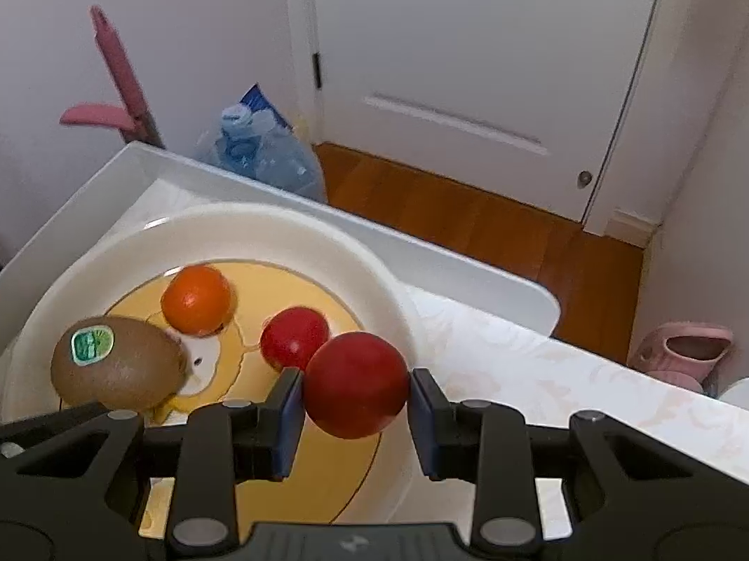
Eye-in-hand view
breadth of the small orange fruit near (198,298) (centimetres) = 3.2
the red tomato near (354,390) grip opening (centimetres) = 2.7
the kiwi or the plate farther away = plate
